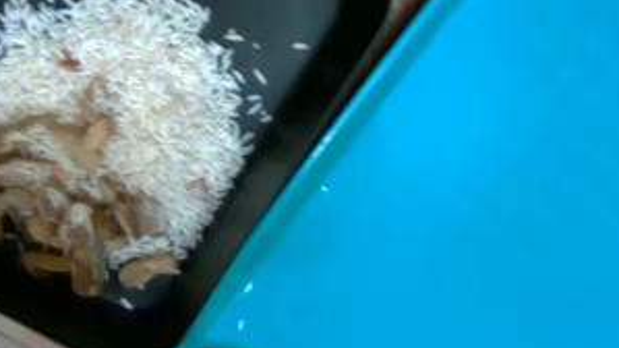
**Please tell me the depth of point (528, 330) as seen from the camera. [millimeters] Return JSON.**
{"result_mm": 324}

**distance point (137, 150) and point (456, 183)
[millimeters] Return JSON.**
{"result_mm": 140}

**Farther one, point (456, 183) or point (36, 100)? Return JSON.**
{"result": "point (456, 183)"}

**Would point (508, 44) be more than 200 mm from the camera in this shot? Return JSON.**
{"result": true}

**ok so point (446, 224) and point (137, 150), which one is further away from the camera in this shot
Return JSON.**
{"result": "point (446, 224)"}

**How far into the scene is point (336, 191), counting from the camera? [millimeters] Return JSON.**
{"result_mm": 295}

